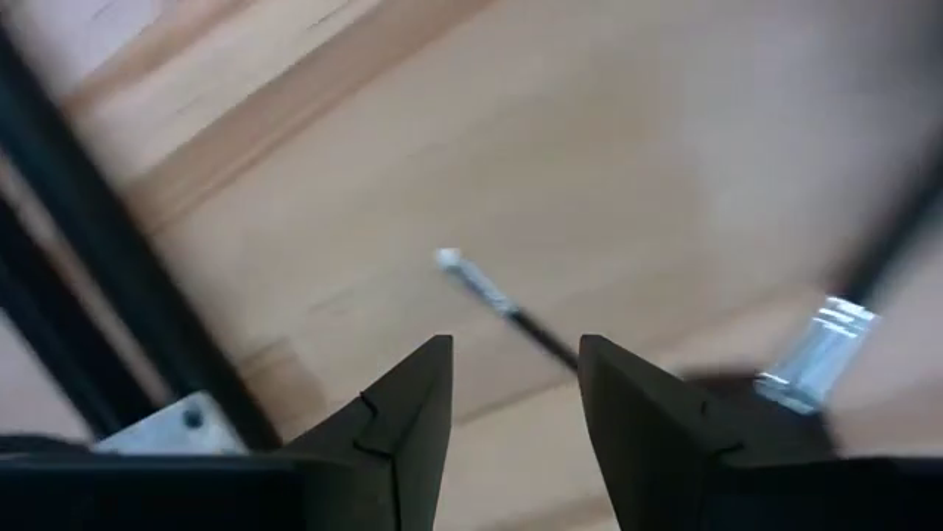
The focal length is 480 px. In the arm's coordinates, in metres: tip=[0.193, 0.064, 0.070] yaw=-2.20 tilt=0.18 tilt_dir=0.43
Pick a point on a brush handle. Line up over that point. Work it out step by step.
Brush handle: at (509, 307)
Going straight down, the gripper lands at: (536, 261)
Gap right in the picture ≈ -0.010 m
Gap up in the picture ≈ -0.020 m
Picture right, in the arm's axes = (cos(yaw), sin(yaw)) = (cos(-2.20), sin(-2.20)) = (-0.589, -0.808)
Picture up, in the arm's axes = (-sin(yaw), cos(yaw)) = (0.808, -0.589)
Move = gap right · picture right + gap up · picture up = -0.010 · (-0.589, -0.808) + (-0.020) · (0.808, -0.589) = (-0.010, 0.020) m
New position = tip + move = (0.193, 0.064) + (-0.010, 0.020) = (0.183, 0.084) m
Distance to move = √((-0.010)² + 0.020²) = 0.022 m
Lined up before moving (within 0.02 m)? 0.022 ≥ 0.02, so no
